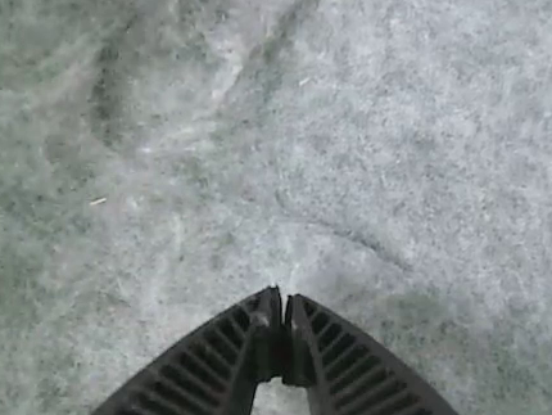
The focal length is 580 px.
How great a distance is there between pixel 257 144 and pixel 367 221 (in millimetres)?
36

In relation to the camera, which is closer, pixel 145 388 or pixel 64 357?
pixel 145 388

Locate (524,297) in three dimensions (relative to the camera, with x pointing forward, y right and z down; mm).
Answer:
(133, 58, 21)

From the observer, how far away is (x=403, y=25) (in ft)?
0.50

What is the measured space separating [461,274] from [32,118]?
0.12 m

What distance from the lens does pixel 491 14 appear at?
0.15m

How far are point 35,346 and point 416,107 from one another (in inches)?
4.50

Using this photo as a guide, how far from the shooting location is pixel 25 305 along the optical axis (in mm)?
155

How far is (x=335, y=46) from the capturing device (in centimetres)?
15.6

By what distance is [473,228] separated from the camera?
13.9 centimetres

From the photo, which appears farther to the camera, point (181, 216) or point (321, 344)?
point (181, 216)

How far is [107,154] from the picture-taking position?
16.1 cm

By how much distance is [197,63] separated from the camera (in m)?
0.16

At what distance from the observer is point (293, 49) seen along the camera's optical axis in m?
0.16

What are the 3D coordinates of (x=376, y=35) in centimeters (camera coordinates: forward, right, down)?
(15.5, 2.7, -4.6)

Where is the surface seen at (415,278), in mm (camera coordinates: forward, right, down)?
(138, 33, 17)

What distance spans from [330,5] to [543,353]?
0.340ft

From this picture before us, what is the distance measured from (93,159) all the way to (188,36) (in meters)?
0.04

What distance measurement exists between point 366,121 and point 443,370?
0.06 meters

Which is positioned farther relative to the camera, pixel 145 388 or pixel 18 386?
pixel 18 386

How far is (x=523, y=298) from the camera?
0.436ft
